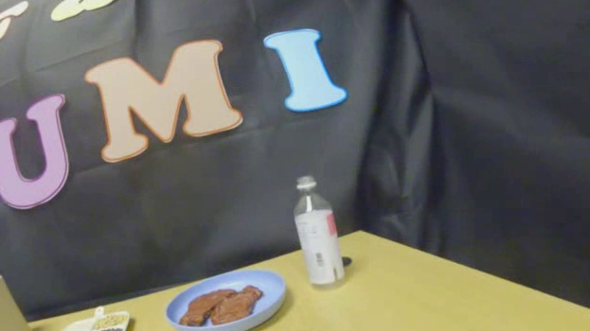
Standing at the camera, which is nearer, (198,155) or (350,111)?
(198,155)

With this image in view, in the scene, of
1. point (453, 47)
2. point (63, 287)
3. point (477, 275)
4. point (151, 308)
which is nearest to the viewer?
point (477, 275)

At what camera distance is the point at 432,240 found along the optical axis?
2.913 feet

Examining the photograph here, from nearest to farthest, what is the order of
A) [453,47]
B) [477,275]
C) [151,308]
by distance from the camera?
[477,275]
[151,308]
[453,47]

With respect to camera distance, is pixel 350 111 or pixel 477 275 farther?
pixel 350 111

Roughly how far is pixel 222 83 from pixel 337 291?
0.65 meters

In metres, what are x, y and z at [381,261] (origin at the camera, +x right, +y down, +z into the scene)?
(0.164, 0.199, 0.538)

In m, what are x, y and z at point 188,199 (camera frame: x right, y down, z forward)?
(-0.264, 0.087, 0.740)

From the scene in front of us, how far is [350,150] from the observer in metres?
0.82

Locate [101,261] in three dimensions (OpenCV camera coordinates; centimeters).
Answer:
(-50.4, 25.3, 65.5)

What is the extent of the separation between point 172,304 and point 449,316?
43.4cm

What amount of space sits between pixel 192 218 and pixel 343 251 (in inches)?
15.09

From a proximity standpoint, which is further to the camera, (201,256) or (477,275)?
(201,256)

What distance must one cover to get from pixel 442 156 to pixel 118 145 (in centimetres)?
93.3

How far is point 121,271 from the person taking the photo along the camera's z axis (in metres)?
0.67

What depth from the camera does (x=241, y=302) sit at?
0.43 metres

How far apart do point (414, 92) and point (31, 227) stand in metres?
1.19

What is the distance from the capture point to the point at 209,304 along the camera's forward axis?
44.6 centimetres

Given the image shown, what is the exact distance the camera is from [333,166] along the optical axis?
820 mm

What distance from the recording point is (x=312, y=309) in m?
0.40

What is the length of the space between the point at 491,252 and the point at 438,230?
7.70 inches

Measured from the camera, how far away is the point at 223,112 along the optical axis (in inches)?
30.87

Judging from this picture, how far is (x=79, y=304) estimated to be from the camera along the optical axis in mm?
615
